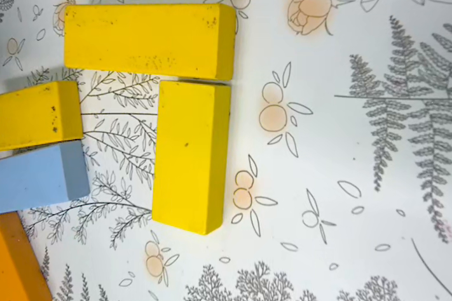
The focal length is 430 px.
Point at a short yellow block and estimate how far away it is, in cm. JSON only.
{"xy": [34, 115], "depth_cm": 22.9}
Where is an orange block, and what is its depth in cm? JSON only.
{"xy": [0, 247], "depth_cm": 24.4}
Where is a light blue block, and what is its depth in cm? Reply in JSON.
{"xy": [39, 175], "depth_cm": 22.9}
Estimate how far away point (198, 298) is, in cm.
20.2
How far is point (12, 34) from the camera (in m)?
0.259
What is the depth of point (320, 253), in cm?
17.5
